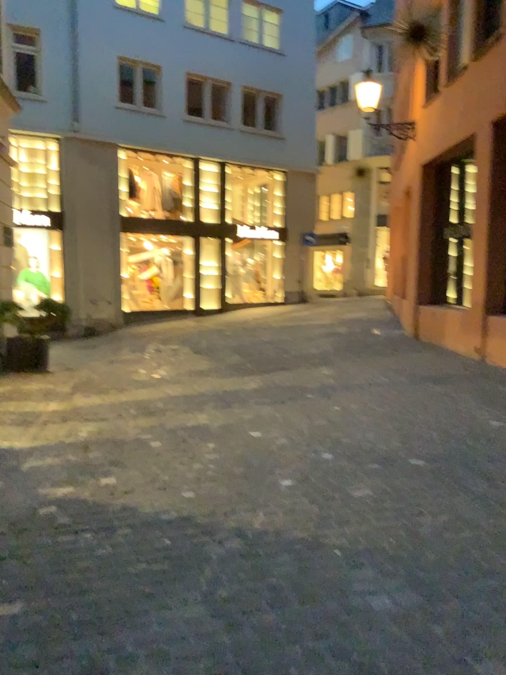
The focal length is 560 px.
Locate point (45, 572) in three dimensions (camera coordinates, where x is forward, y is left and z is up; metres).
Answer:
(2.44, 0.90, -1.05)

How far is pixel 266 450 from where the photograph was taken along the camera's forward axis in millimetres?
4023

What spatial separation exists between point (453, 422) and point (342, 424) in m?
0.88

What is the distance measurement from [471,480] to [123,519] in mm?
1988

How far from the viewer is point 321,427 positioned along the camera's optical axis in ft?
15.1

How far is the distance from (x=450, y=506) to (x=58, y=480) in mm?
2364

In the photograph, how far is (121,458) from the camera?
394cm

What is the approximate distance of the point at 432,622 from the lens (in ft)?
6.53

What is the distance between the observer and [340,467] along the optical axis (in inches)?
141

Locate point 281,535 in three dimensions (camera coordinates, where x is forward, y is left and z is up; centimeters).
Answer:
(269, -14, -98)

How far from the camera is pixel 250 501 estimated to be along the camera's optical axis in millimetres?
3111

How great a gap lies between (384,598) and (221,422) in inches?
113

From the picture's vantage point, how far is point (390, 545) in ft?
8.32

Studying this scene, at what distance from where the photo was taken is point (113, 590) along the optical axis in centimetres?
228

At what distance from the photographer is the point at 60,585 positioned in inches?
91.9

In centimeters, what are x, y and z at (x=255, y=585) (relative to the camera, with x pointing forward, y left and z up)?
(226, -1, -103)

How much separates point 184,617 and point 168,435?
2491mm
